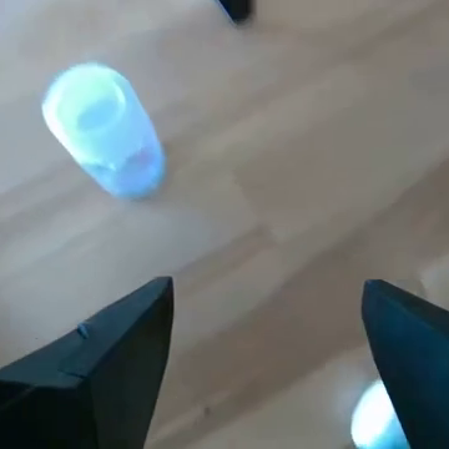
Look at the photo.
Input: Tell me whether the bottle seen at (94, 111) is above or below the gripper axis in the wrist view, and how far. No need to be exact. Write numbers in words.
Output: five centimetres up
Input: find the forward offset of the bottle seen at (94, 111) from the fingertips along the gripper's pointing direction
No need to be exact. Write numbers in words.
Output: five centimetres
Input: The bottle seen at (94, 111), relative to the gripper: left side or right side?
Output: left
